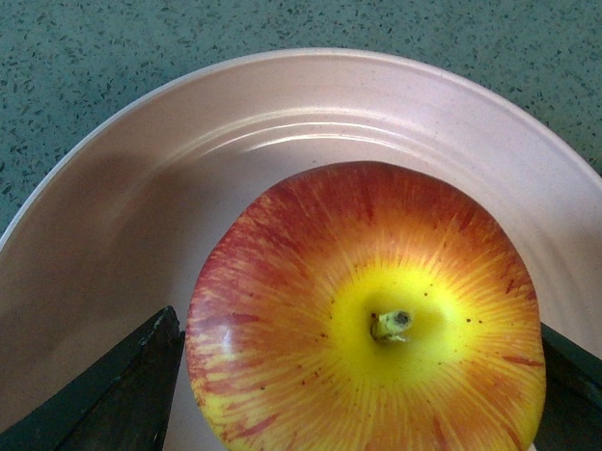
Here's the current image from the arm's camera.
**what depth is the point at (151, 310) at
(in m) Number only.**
0.122

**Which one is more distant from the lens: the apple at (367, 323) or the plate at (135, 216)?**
plate

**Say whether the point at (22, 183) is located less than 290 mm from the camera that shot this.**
Yes.

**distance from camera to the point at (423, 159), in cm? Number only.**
14.1

